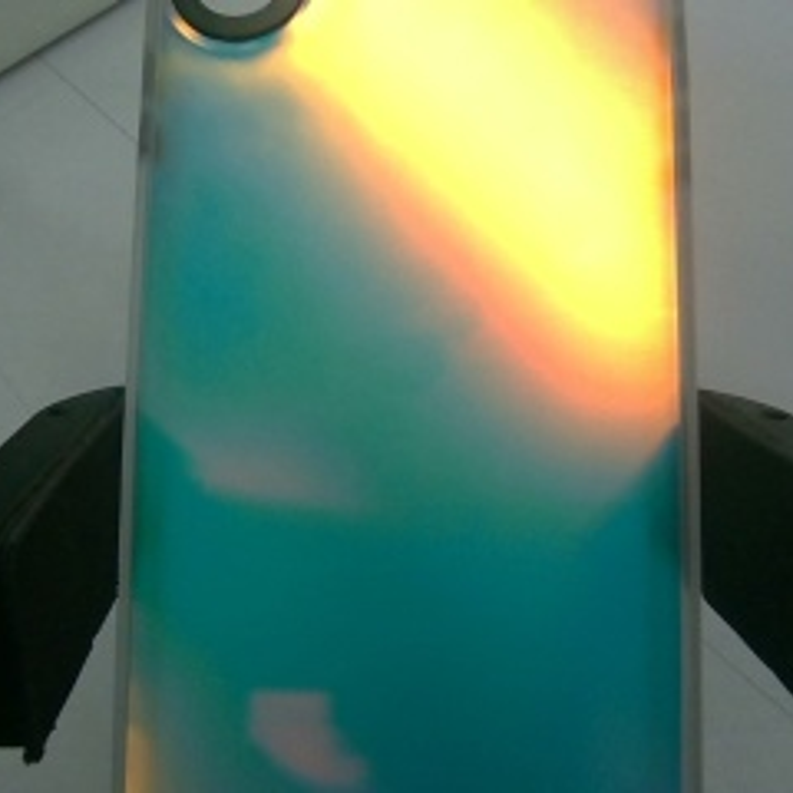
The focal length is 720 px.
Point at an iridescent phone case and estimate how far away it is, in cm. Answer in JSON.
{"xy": [408, 603], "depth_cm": 8.0}
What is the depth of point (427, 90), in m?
0.086
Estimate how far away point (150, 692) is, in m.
0.079
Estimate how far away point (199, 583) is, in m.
0.081
